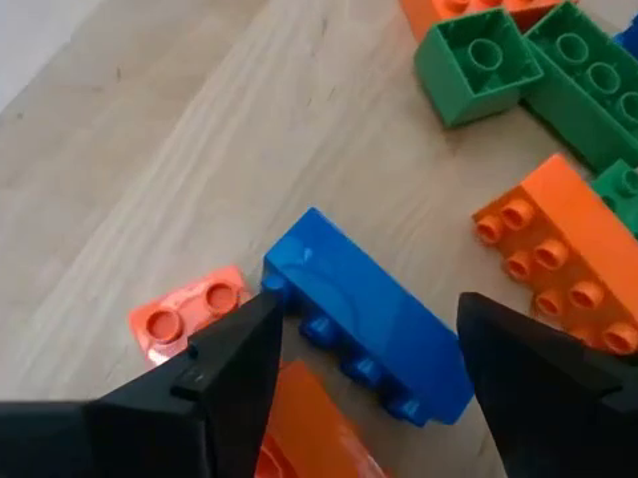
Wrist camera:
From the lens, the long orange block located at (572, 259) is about 126 mm away.
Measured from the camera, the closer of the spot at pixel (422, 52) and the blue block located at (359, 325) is the blue block located at (359, 325).
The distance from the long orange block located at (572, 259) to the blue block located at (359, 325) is 70 mm.
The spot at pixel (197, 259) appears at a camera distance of 136 mm.
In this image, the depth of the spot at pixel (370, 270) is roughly 113 mm.
